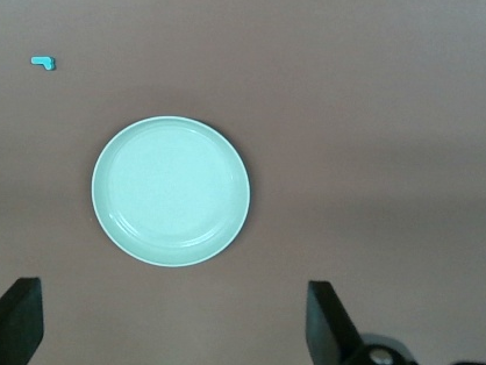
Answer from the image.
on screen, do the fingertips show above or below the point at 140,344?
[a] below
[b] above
b
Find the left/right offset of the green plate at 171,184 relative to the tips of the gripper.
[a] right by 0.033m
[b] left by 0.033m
b
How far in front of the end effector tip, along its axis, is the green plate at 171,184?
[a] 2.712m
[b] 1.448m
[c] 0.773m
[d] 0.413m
d
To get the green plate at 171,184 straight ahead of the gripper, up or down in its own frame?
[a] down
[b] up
a
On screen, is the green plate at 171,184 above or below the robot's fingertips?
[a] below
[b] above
b
